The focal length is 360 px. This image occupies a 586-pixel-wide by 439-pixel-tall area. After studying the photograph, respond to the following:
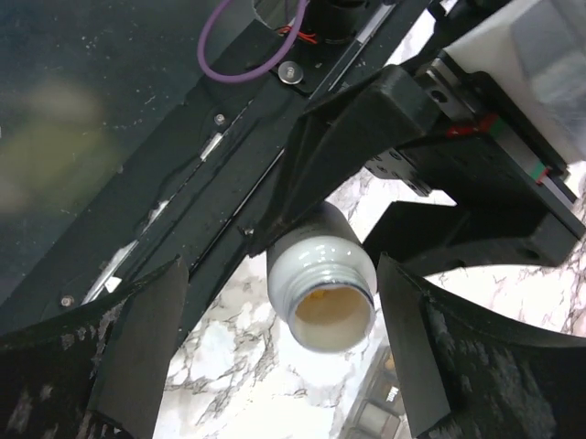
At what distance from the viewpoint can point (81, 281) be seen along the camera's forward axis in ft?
1.132

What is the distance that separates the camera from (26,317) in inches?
13.03

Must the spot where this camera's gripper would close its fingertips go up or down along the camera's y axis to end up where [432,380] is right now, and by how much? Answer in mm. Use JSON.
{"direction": "down", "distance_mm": 21}

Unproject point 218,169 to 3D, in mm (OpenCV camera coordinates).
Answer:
(-84, -56, 390)

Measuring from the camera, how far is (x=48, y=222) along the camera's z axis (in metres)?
0.353

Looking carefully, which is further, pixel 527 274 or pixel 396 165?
pixel 527 274

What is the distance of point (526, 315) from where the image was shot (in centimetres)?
40.4

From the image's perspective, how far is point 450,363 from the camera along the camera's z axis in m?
0.081

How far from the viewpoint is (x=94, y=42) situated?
400mm

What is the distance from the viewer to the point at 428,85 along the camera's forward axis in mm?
115

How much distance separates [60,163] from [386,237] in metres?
0.344

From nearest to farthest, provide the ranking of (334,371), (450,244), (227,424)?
(450,244) → (227,424) → (334,371)

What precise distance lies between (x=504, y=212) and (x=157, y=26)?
42.9 centimetres

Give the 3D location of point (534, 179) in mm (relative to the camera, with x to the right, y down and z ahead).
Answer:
(80, -14, 120)

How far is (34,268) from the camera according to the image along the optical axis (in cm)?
34.1

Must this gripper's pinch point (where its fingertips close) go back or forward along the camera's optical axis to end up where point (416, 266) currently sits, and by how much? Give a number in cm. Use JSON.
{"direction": "forward", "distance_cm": 1.9}

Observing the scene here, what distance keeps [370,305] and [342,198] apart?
268 millimetres

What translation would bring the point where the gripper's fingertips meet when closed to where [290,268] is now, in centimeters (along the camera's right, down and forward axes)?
(0.4, 0.0, 0.4)

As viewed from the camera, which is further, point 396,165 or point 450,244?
point 396,165

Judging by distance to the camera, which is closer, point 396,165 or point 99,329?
point 99,329

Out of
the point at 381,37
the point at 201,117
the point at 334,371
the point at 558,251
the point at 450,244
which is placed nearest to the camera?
the point at 558,251

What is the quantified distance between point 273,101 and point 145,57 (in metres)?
0.153

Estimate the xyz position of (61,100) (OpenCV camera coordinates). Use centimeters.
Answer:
(-25.1, -13.0, 38.1)

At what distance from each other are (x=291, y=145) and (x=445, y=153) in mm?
86

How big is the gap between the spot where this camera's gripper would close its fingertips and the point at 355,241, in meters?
0.039

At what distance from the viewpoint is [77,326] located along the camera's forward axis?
0.268 ft

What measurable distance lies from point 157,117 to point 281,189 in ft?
0.868
